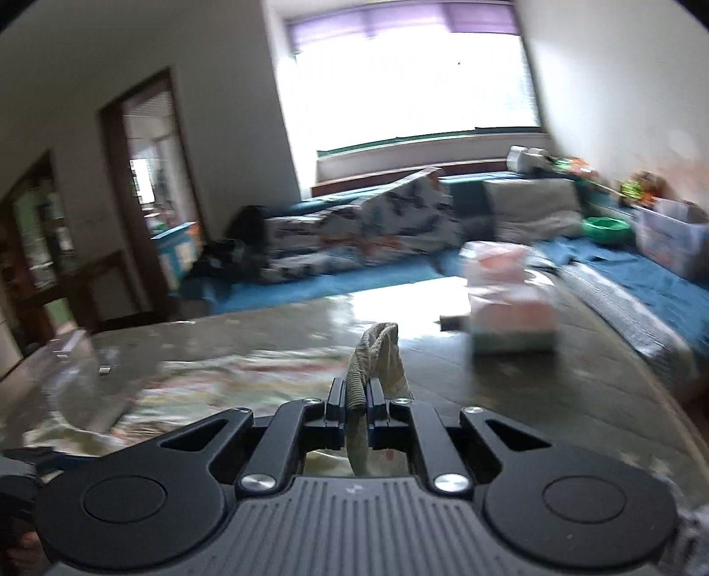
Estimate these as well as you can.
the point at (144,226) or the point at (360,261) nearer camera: point at (360,261)
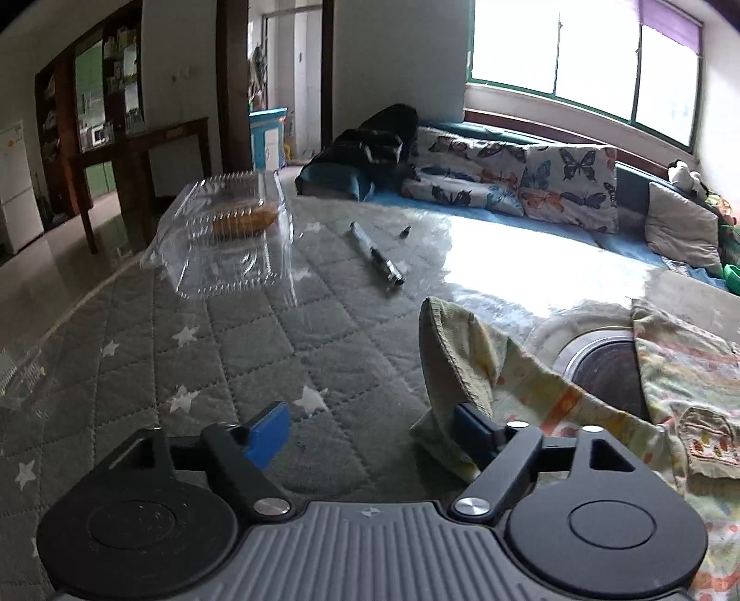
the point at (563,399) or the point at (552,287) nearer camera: point at (563,399)
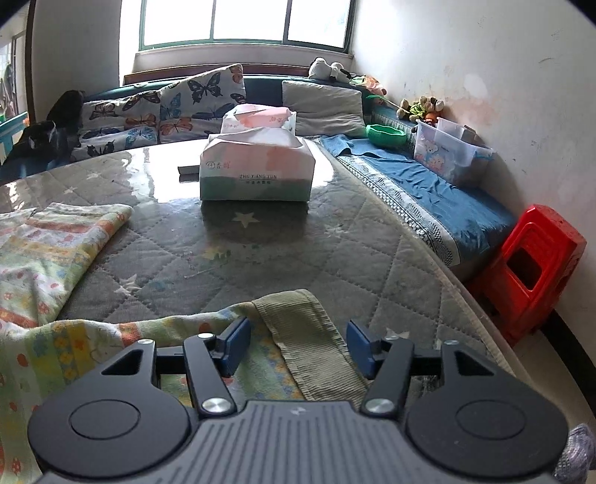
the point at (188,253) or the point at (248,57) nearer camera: point at (188,253)
